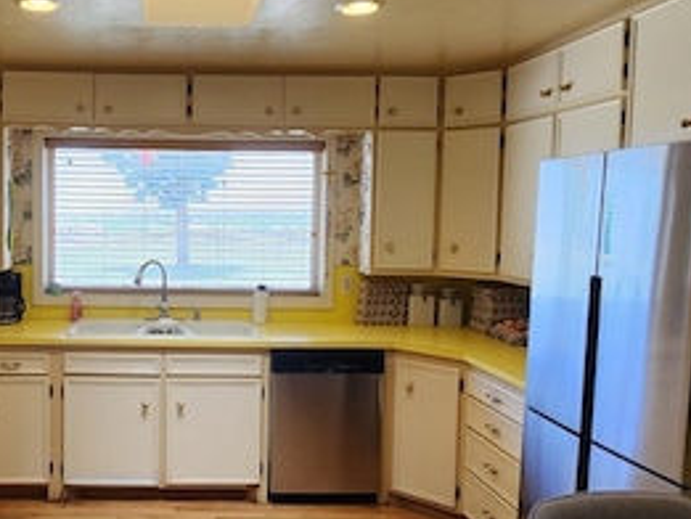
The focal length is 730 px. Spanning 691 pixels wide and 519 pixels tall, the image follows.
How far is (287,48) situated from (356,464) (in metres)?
2.07

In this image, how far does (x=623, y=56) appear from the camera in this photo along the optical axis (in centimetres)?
303

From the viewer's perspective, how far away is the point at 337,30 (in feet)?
10.0

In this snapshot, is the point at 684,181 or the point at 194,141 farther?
the point at 194,141

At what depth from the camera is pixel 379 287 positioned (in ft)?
14.1

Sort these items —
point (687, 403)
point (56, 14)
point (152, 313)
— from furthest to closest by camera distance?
point (152, 313) > point (56, 14) > point (687, 403)

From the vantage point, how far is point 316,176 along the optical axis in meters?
4.33

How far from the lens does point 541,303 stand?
2.87 m

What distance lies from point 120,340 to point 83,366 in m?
0.23

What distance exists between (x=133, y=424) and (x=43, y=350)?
587 mm

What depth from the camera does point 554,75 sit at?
11.4ft

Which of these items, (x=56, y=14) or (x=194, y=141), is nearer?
(x=56, y=14)

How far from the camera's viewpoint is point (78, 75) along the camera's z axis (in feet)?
11.7

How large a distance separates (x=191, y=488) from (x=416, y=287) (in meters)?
1.69

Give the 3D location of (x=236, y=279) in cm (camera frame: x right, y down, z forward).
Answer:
(-67, 11, 425)

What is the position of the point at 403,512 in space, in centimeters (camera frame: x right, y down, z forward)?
(23, 126, 384)

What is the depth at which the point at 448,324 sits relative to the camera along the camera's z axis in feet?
14.4

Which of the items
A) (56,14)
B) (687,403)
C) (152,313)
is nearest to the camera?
(687,403)

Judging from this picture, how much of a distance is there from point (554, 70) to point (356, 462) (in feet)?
6.72

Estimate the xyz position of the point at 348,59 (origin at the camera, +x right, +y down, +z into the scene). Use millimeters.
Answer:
(-29, -963, 3624)

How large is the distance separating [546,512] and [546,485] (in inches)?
45.0

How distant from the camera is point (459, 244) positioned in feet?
13.2
